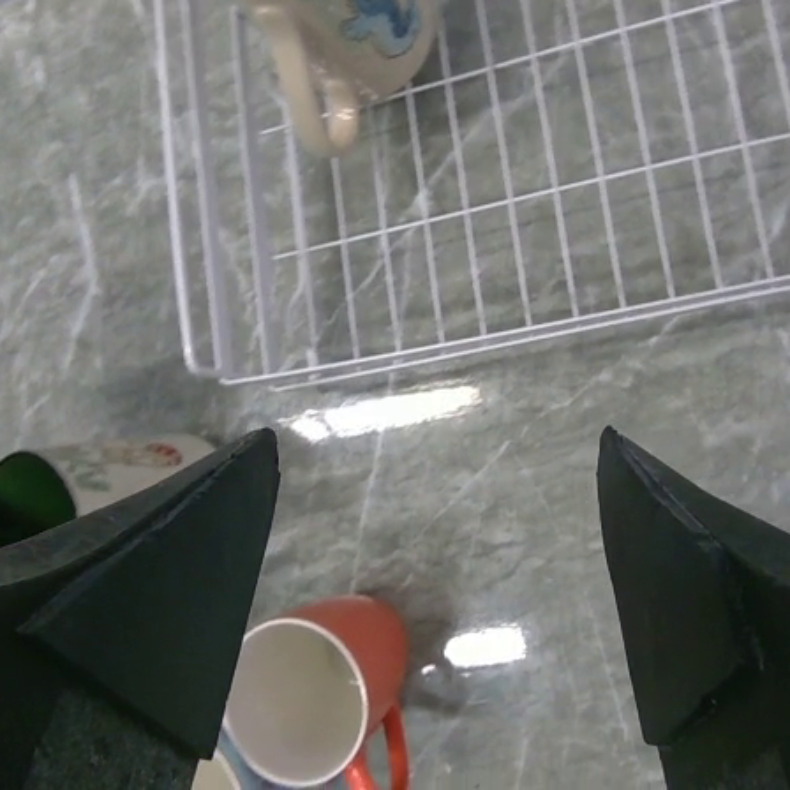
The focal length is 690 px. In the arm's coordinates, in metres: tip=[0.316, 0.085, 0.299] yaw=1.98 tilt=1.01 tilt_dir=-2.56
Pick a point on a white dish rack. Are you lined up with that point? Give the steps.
White dish rack: at (392, 256)
Where the gripper would land, going straight down: (576, 442)
Error right in the image ≈ -0.122 m
Error up in the image ≈ 0.124 m
Image right, in the arm's axes = (cos(yaw), sin(yaw)) = (cos(1.98), sin(1.98)) = (-0.398, 0.917)
Image up, in the arm's axes = (-sin(yaw), cos(yaw)) = (-0.917, -0.398)
Move = error right × image right + error up × image up = -0.122 × (-0.398, 0.917) + 0.124 × (-0.917, -0.398) = (-0.065, -0.161) m
Goal = tip + move = (0.316, 0.085) + (-0.065, -0.161) = (0.251, -0.076) m
Distance to move = √((-0.065)² + (-0.161)²) = 0.174 m
Lined up (within 0.02 m)? 0.174 ≥ 0.02, so no
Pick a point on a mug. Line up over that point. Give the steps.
Mug: at (344, 13)
Where the gripper would land, going straight down: (576, 442)
Error right in the image ≈ -0.096 m
Error up in the image ≈ 0.211 m
Image right, in the arm's axes = (cos(yaw), sin(yaw)) = (cos(1.98), sin(1.98)) = (-0.398, 0.917)
Image up, in the arm's axes = (-sin(yaw), cos(yaw)) = (-0.917, -0.398)
Move = error right × image right + error up × image up = -0.096 × (-0.398, 0.917) + 0.211 × (-0.917, -0.398) = (-0.155, -0.172) m
Goal = tip + move = (0.316, 0.085) + (-0.155, -0.172) = (0.161, -0.087) m
Distance to move = √((-0.155)² + (-0.172)²) = 0.232 m
Already lined up (within 0.02 m)? 0.232 ≥ 0.02, so no
